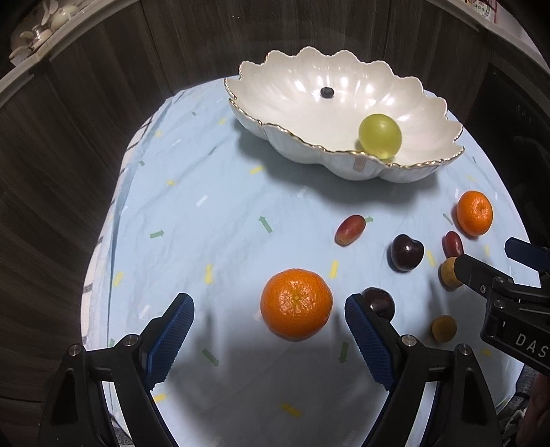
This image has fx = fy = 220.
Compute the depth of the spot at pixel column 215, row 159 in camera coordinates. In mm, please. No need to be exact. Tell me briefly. Around 230 mm.
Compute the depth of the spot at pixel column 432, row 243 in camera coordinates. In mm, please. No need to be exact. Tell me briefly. Around 168 mm.
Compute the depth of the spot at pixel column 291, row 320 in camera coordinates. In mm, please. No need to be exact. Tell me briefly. Around 118 mm.
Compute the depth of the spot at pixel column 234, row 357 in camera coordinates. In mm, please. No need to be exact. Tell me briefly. Around 131 mm.
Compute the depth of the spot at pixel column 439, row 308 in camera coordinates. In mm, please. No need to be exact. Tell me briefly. Around 137 mm.
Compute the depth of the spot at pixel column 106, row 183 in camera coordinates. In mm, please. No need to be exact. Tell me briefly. Around 656 mm.
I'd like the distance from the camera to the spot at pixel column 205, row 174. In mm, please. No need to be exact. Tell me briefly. Looks like 219 mm.
